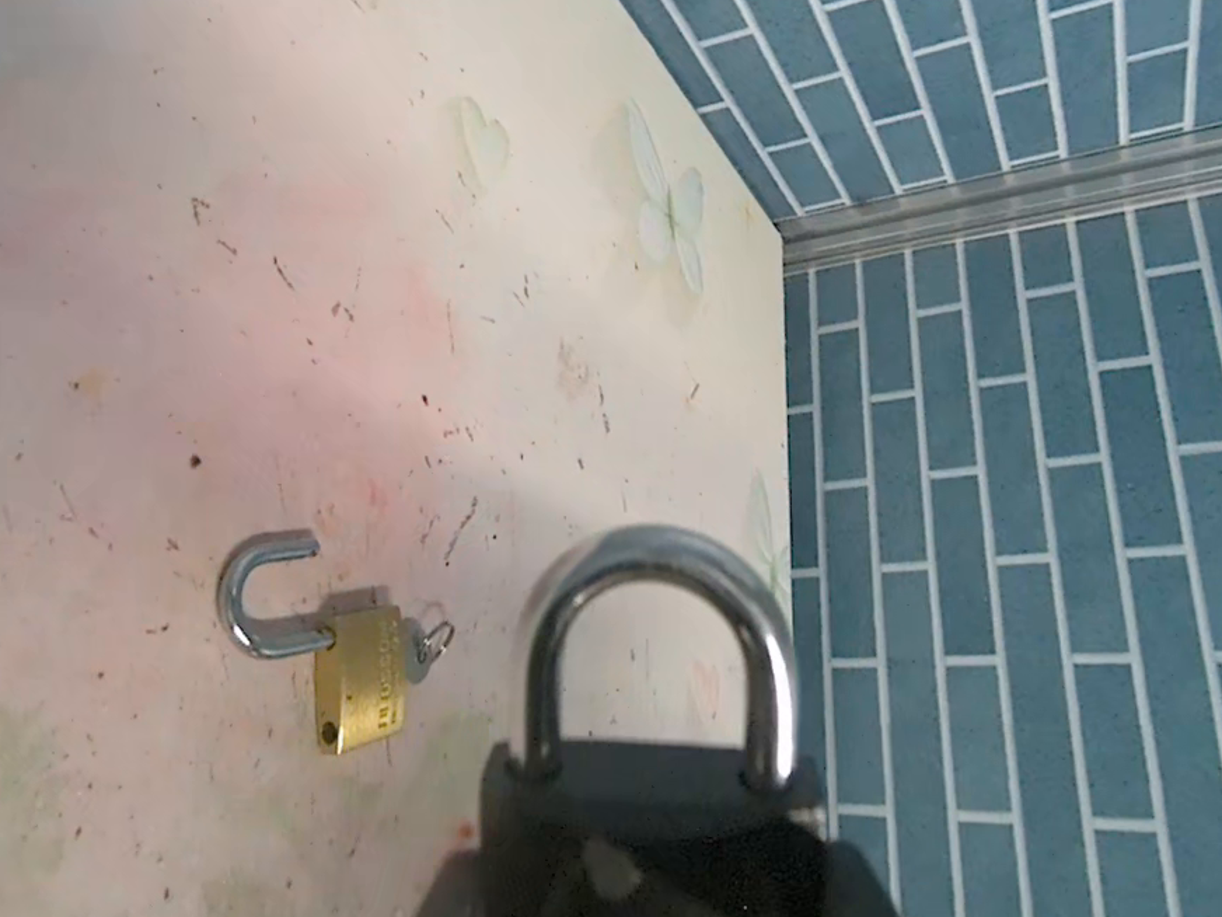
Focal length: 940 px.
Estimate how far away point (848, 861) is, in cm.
9.0
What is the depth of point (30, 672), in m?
0.200
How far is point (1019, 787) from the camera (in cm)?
61.6
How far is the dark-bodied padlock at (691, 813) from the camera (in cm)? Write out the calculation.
Real span ~ 3.0 cm
Edges: (481, 813), (817, 813)
Span in pixels = 817 - 481 = 336 px
Depth = focal length * real span / span in pixels = 940 * 3.0 / 336 = 8.4 cm
